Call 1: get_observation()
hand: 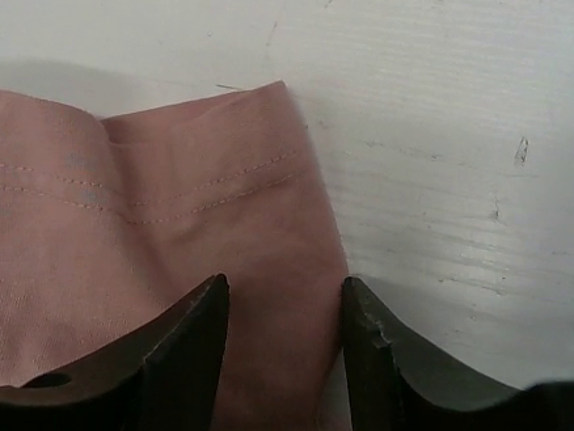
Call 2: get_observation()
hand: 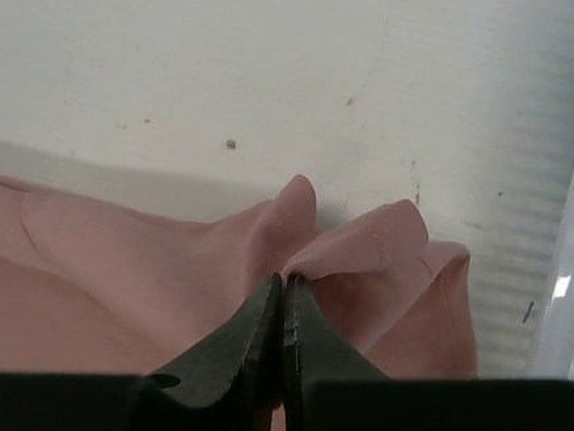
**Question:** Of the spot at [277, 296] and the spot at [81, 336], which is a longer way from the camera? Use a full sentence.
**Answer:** Of the spot at [277, 296] and the spot at [81, 336], the camera is farther from the spot at [81, 336].

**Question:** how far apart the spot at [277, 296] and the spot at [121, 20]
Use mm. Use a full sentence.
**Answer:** Between the spot at [277, 296] and the spot at [121, 20], the distance is 265 millimetres.

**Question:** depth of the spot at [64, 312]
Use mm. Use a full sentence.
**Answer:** The image puts the spot at [64, 312] at a depth of 307 millimetres.

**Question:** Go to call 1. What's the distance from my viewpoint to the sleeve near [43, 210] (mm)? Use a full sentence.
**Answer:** The range from the camera to the sleeve near [43, 210] is 146 millimetres.

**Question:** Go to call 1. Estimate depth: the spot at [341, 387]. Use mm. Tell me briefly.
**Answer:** The spot at [341, 387] sits 144 millimetres from the camera.

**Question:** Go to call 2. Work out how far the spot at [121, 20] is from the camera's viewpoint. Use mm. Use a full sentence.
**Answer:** Along the camera's viewing axis, the spot at [121, 20] is 327 millimetres out.

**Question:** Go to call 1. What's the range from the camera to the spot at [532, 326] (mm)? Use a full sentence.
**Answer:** The camera is separated from the spot at [532, 326] by 139 millimetres.

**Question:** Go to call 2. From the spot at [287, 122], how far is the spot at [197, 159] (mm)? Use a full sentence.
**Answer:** The Euclidean distance from the spot at [287, 122] to the spot at [197, 159] measures 58 millimetres.

